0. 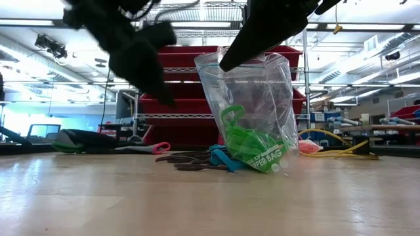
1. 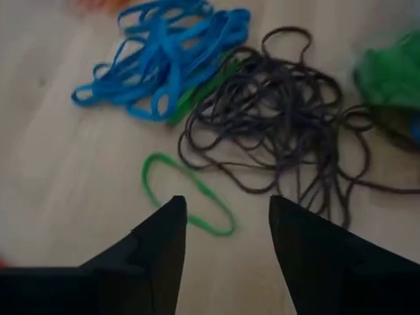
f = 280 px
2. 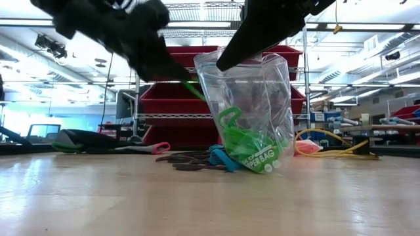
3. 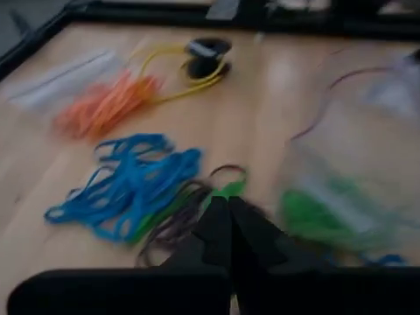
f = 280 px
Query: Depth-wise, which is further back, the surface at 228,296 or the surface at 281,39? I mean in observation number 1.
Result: surface at 281,39
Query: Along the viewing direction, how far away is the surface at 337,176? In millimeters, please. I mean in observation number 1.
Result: 179
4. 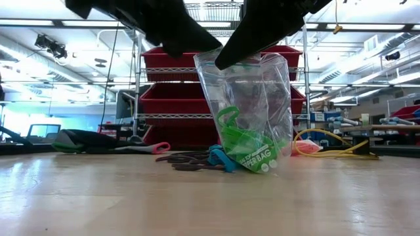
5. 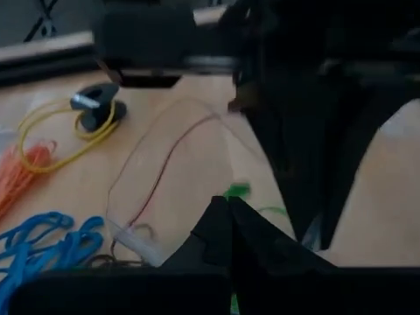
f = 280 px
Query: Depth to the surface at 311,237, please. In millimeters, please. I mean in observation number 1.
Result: 74
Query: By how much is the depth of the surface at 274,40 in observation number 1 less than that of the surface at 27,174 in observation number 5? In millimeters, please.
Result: 97
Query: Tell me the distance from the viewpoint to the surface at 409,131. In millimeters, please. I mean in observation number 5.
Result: 322
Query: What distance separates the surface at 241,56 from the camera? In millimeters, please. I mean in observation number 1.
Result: 224
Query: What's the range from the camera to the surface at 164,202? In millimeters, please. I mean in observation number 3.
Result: 261
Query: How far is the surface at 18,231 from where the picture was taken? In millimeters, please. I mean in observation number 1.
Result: 193
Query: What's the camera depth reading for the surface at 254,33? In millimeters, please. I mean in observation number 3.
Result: 523
